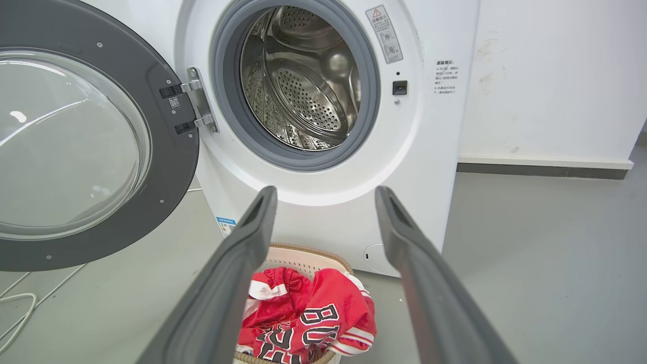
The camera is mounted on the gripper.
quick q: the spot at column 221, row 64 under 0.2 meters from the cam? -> No.
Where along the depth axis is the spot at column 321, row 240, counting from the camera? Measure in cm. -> Around 62.9 centimeters.
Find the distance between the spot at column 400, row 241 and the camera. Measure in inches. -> It's about 3.2 inches away.
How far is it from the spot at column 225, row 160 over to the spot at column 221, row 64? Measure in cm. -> Best guess: 21.7 centimeters.
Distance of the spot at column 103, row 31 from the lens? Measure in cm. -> It's roughly 38.7 centimeters from the lens.
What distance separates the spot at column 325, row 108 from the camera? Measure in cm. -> The depth is 85.2 centimeters.
